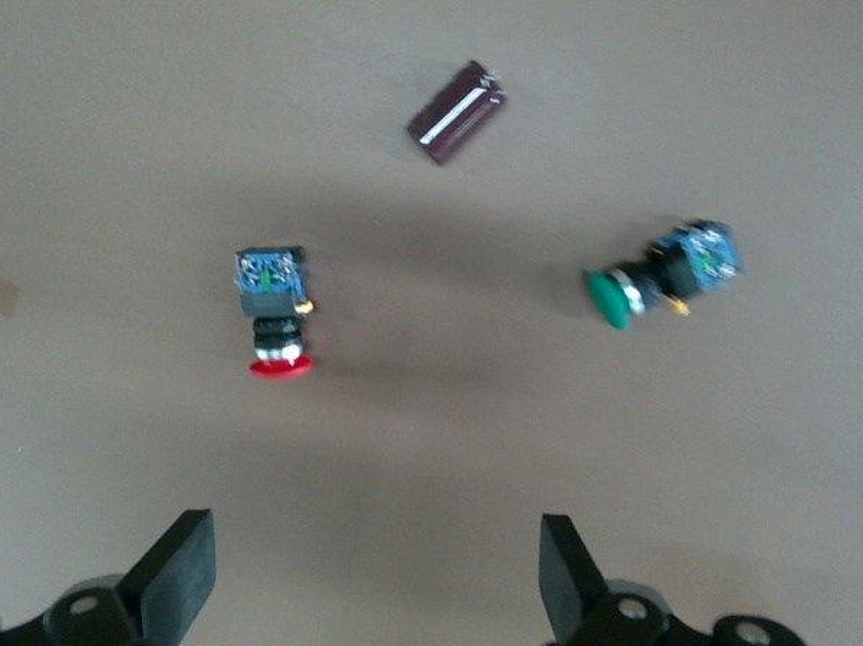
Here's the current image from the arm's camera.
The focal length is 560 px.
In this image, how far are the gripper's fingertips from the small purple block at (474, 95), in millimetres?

228 millimetres

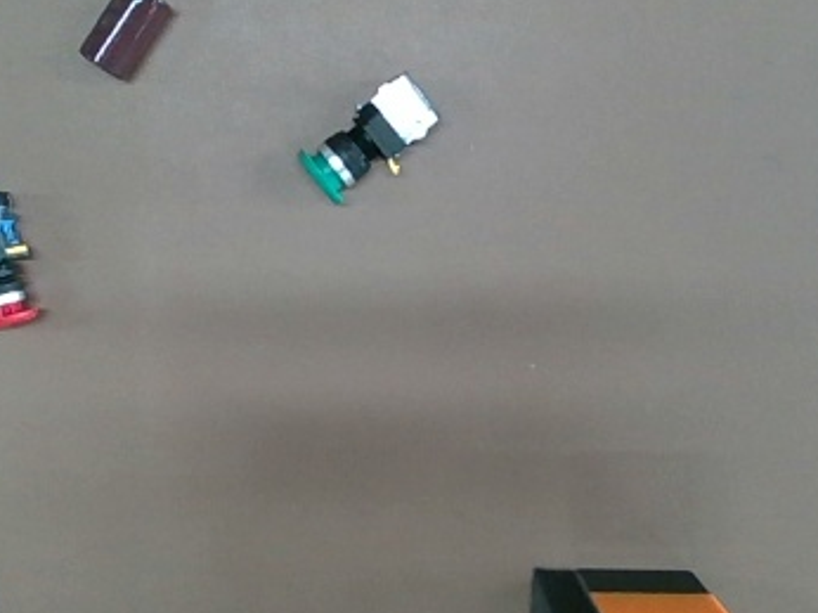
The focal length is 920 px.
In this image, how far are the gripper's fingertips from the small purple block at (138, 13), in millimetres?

411 millimetres

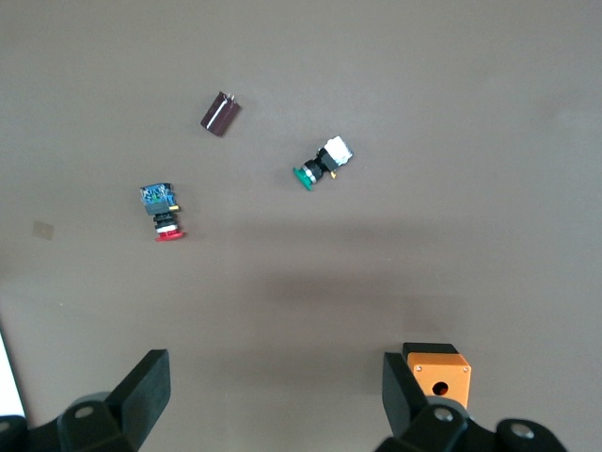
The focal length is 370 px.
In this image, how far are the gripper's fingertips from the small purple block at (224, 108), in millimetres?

392 millimetres

